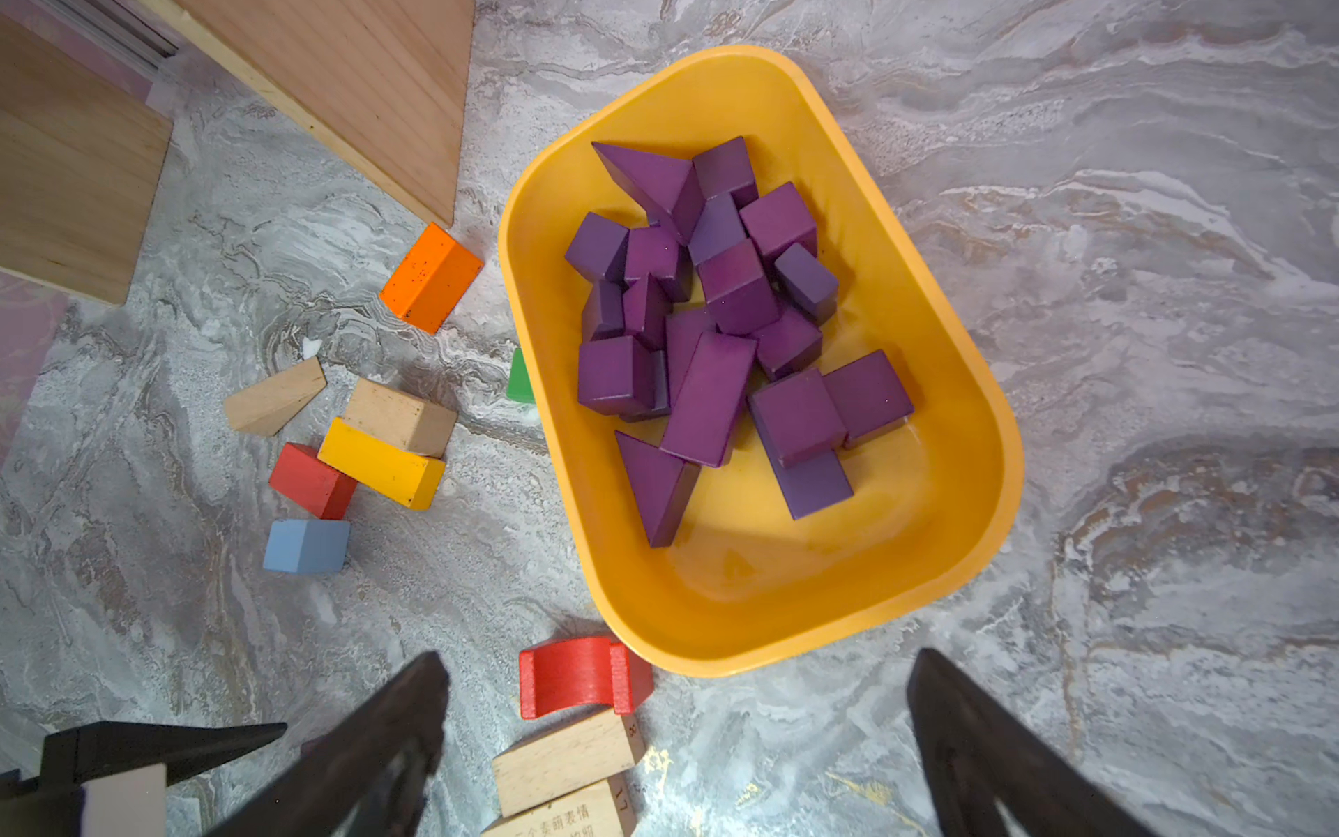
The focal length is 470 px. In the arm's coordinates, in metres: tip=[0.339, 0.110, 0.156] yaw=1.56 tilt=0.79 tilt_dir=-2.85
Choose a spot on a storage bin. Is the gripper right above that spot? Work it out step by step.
Storage bin: at (797, 623)
Spot straight below the gripper: (750, 615)
Gap right in the image ≈ 0.020 m
Gap up in the image ≈ 0.001 m
Image right, in the arm's axes = (cos(yaw), sin(yaw)) = (cos(1.56), sin(1.56)) = (0.011, 1.000)
Image up, in the arm's axes = (-sin(yaw), cos(yaw)) = (-1.000, 0.011)
Move = gap right * image right + gap up * image up = 0.020 * (0.011, 1.000) + 0.001 * (-1.000, 0.011) = (-0.001, 0.020) m
Target = tip + move = (0.339, 0.110) + (-0.001, 0.020) = (0.338, 0.130) m
Distance to move = sqrt((-0.001)^2 + 0.020^2) = 0.02002 m
Lined up (within 0.02 m)? 0.02002 >= 0.02, so no
